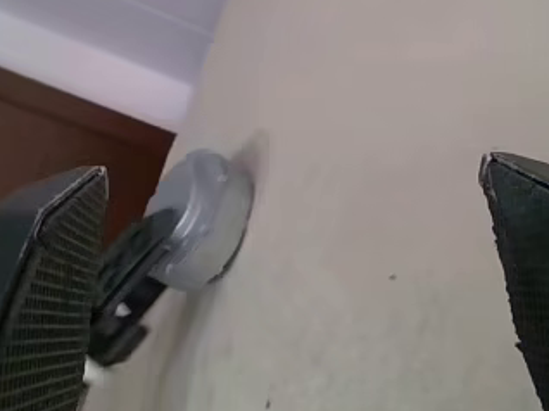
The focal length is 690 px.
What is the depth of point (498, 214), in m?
0.10
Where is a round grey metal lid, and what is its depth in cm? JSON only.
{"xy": [209, 194], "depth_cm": 41.4}
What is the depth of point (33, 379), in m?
0.07
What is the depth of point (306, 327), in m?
0.29
